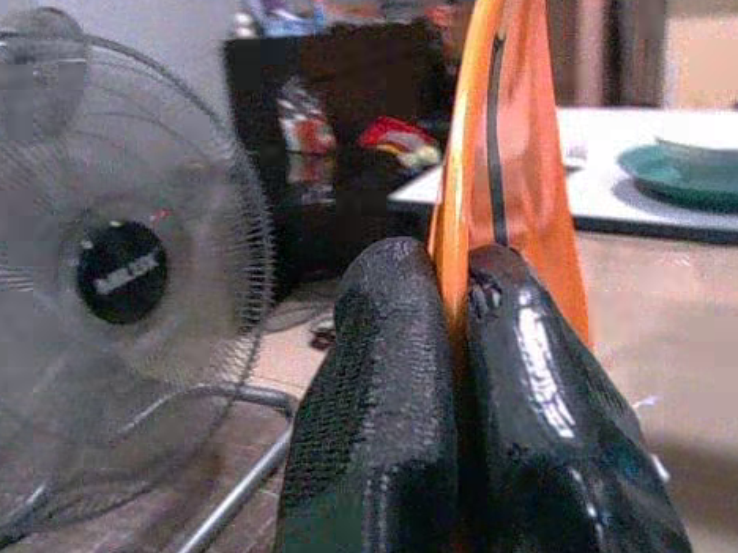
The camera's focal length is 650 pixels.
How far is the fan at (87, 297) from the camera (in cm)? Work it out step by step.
True size ≈ 46.5 cm
Endpoints: (87, 37), (87, 517)
Size in the image = 517 - 37 = 480 px
Distance = focal length · true size / size in the image = 650 · 46.5 / 480 = 63.0 cm
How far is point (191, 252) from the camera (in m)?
0.678
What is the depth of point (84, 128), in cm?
59.6
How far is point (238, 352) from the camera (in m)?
0.736
